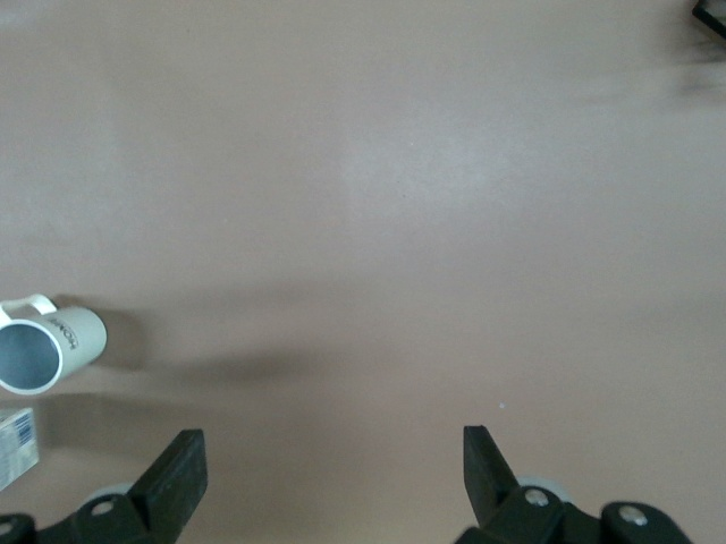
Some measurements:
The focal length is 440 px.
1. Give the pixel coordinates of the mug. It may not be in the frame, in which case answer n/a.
<44, 342>
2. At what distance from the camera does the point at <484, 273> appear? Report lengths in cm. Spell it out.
Fifty-seven centimetres.
